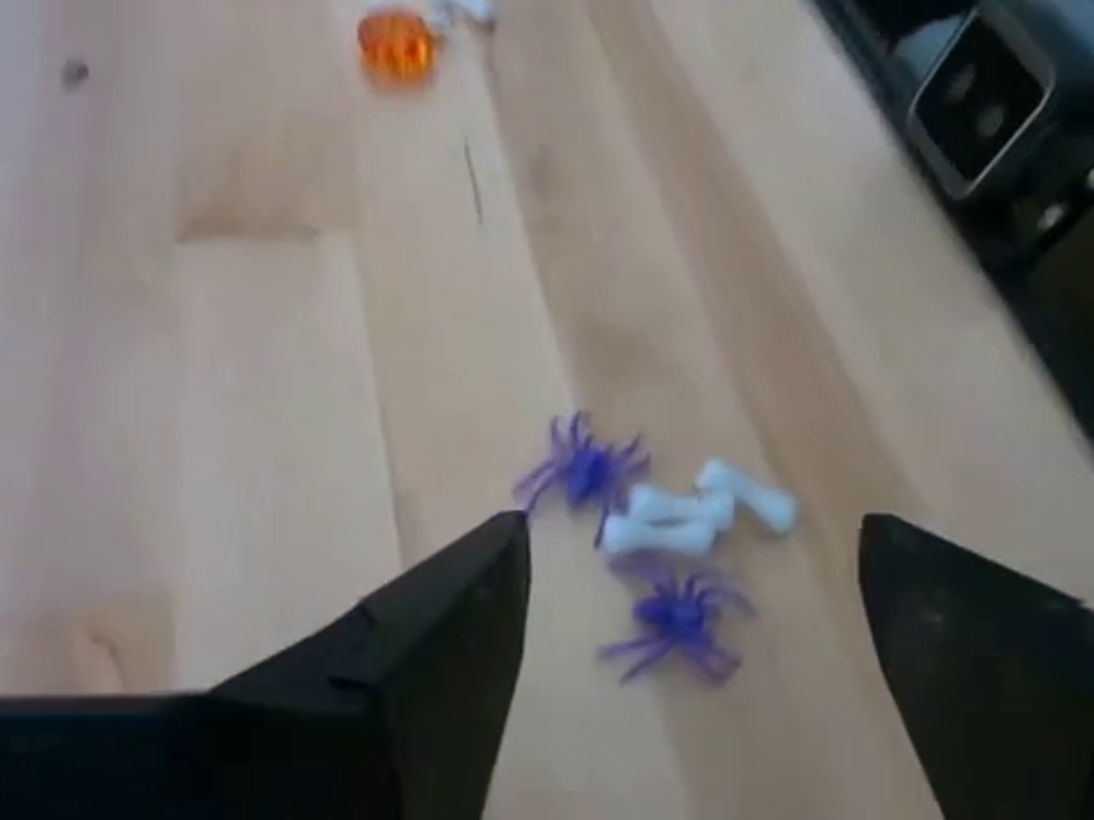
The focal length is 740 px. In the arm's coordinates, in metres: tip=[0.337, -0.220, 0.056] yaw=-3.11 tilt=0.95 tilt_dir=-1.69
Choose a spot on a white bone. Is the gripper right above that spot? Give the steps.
White bone: pixel (691, 511)
Going straight down, the gripper lands at: (623, 652)
Error right in the image ≈ 0.015 m
Error up in the image ≈ 0.034 m
Image right, in the arm's axes = (cos(yaw), sin(yaw)) = (cos(-3.11), sin(-3.11)) = (-1.000, -0.032)
Image up, in the arm's axes = (-sin(yaw), cos(yaw)) = (0.032, -1.000)
Move = error right × image right + error up × image up = 0.015 × (-1.000, -0.032) + 0.034 × (0.032, -1.000) = (-0.014, -0.034) m
Goal = tip + move = (0.337, -0.220) + (-0.014, -0.034) = (0.323, -0.254) m
Distance to move = √((-0.014)² + (-0.034)²) = 0.037 m
Lined up (within 0.02 m)? 0.037 ≥ 0.02, so no
